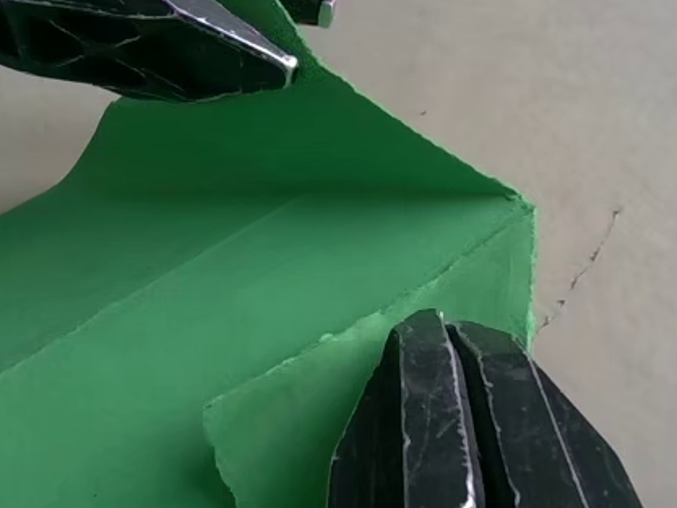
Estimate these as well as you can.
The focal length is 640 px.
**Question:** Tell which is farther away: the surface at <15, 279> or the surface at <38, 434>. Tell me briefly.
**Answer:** The surface at <15, 279>, by depth.

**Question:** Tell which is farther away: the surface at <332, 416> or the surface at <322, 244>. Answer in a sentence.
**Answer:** The surface at <322, 244> is further away.

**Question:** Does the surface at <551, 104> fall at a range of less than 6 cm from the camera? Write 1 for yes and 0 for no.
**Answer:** 0

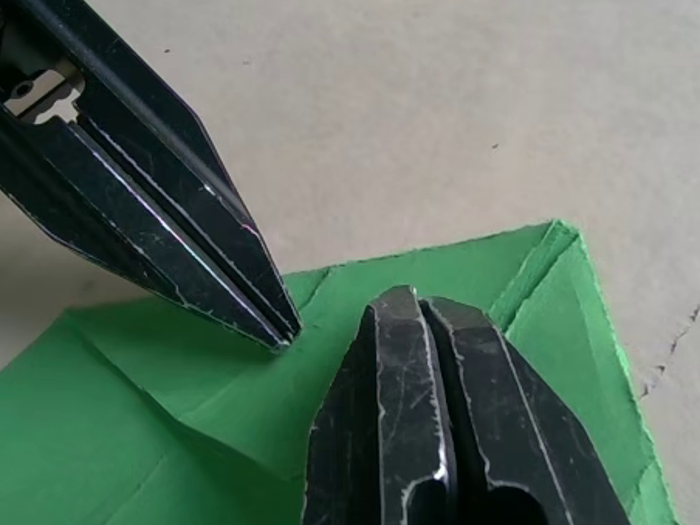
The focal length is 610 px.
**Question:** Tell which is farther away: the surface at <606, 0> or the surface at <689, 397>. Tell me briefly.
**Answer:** The surface at <606, 0>, by depth.

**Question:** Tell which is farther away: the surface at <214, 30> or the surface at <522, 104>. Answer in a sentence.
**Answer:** The surface at <214, 30> is further away.

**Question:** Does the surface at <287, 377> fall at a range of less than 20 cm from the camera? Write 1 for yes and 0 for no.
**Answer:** 1

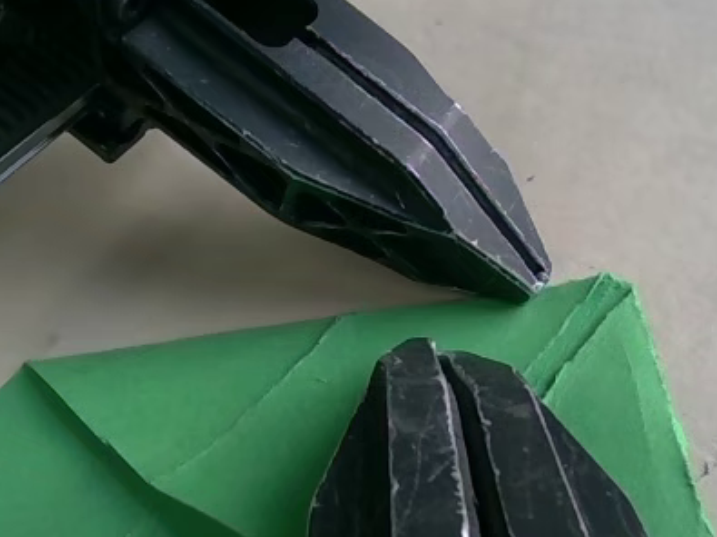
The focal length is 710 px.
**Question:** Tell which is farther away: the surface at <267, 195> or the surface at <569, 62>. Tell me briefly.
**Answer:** The surface at <569, 62>, by depth.

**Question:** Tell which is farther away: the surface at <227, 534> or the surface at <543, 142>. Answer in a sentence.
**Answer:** The surface at <543, 142> is further away.

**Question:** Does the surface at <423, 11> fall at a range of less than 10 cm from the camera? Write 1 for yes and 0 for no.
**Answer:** 0

